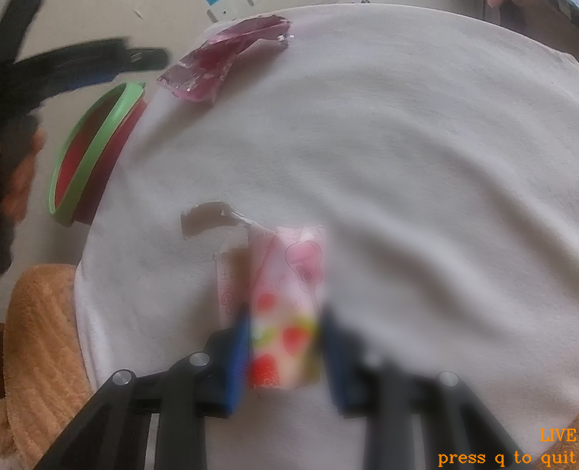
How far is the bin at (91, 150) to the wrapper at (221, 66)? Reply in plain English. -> It's about 17 cm.
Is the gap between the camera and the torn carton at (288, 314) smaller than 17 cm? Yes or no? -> yes
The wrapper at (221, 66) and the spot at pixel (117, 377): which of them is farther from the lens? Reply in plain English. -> It would be the wrapper at (221, 66).
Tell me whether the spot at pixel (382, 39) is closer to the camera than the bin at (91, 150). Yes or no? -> yes
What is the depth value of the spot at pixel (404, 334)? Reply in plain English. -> Close to 12 cm.
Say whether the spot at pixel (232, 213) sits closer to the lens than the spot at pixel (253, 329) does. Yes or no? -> no
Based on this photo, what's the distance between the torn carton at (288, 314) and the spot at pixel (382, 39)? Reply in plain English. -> I get 25 cm.
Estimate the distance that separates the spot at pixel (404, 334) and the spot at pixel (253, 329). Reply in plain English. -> Close to 8 cm.
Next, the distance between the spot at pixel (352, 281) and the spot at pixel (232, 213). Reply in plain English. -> That's roughly 7 cm.
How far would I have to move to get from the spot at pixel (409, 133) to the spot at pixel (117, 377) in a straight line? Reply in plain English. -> About 20 cm.
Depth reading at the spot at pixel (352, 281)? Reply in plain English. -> Its depth is about 14 cm.
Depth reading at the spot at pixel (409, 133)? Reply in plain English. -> The spot at pixel (409, 133) sits about 15 cm away.
